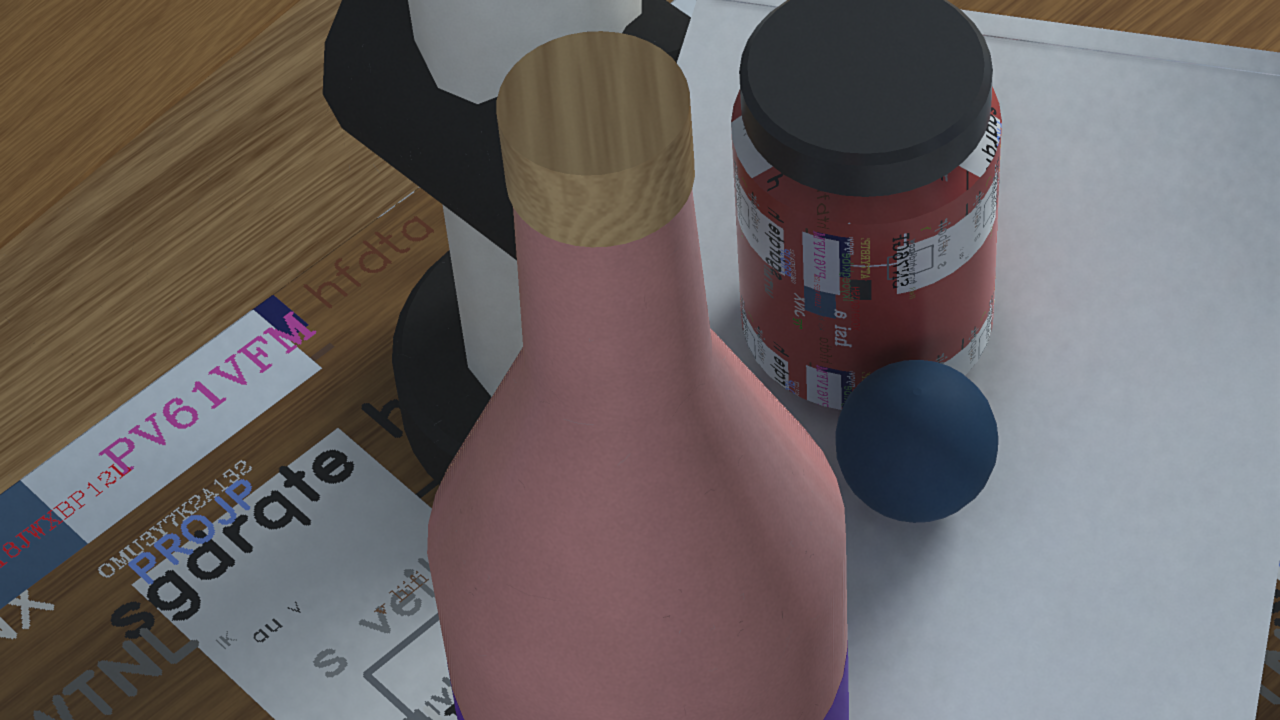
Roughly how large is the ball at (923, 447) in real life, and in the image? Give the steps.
True span ≈ 3.9 cm
Edge pixels: (859, 383), (973, 498)
Span in the image = √((973 - 859)² + (498 - 383)²) = 162 px
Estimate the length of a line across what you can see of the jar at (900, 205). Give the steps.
True span ≈ 6.3 cm
Edge pixels: (735, 205), (997, 205)
Span in the image = 997 - 735 = 262 px
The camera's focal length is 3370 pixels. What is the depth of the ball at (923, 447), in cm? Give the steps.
Distance from the camera = focal length × true span / span in the image = 3370 × 3.9 / 162 = 81.1 cm
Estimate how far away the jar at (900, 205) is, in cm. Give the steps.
Distance from the camera = focal length × true span / span in the image = 3370 × 6.3 / 262 = 81.0 cm
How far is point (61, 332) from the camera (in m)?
2.241
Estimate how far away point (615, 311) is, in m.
0.537
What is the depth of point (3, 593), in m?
1.195
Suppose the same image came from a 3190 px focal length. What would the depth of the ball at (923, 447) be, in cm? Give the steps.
Distance from the camera = focal length × true span / span in the image = 3190 × 3.9 / 162 = 76.8 cm
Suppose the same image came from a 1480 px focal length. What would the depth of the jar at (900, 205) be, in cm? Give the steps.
Distance from the camera = focal length × true span / span in the image = 1480 × 6.3 / 262 = 35.6 cm
